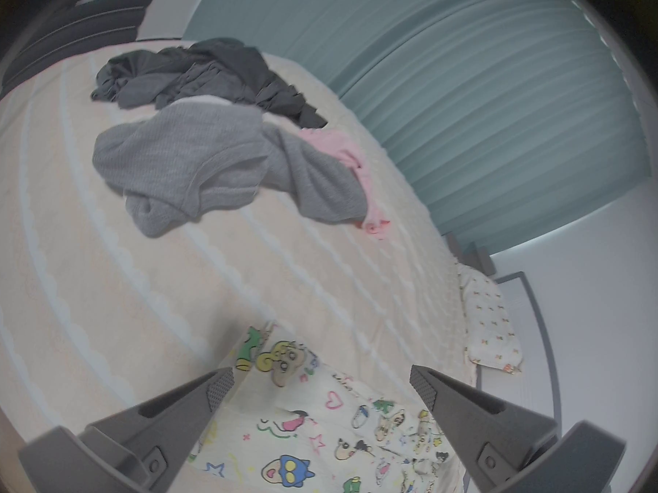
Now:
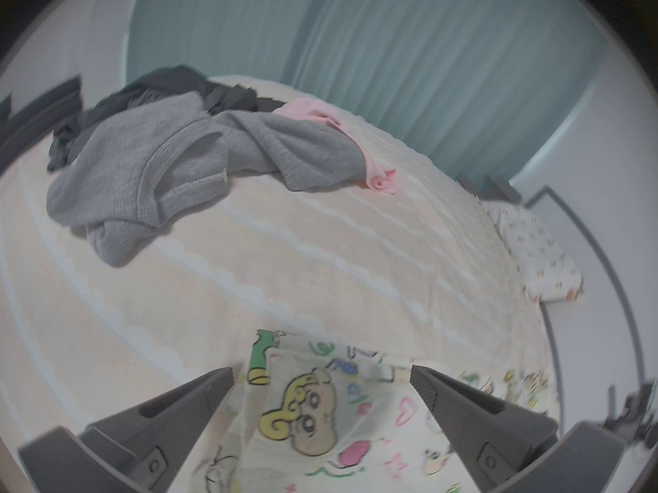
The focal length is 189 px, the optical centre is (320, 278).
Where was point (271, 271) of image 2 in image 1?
[269, 281]
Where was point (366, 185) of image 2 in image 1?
[361, 227]
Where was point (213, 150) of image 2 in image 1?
[256, 168]
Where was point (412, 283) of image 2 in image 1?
[366, 319]
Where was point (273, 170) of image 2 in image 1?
[293, 191]
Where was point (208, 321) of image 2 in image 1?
[216, 305]
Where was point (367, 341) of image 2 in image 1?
[320, 351]
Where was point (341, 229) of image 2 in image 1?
[328, 261]
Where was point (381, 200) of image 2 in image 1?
[368, 243]
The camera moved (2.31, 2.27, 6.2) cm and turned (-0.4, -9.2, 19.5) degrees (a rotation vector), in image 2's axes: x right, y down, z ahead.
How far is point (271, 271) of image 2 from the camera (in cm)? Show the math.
In image 1: (269, 281)
Lens distortion: small
With the camera's turn undone = (269, 281) rotated by (0.4, 9.2, -19.5) degrees = (303, 291)
Parallax in x = 303 − 271 = 32 px
Pixels from centre = 303 − 320 = -17 px
Depth = (focal length × move right − pixels from centre × move ahead) ÷ parallax = (189 × 2.31 − (-17) × 6.2) ÷ 32 = (436.59 − (-105.4)) ÷ 32 = 541.99 ÷ 32 = 16.9 cm
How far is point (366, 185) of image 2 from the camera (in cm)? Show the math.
In image 1: (361, 227)
Lens distortion: too large to triangulate
Depth ≈ 33.1 cm
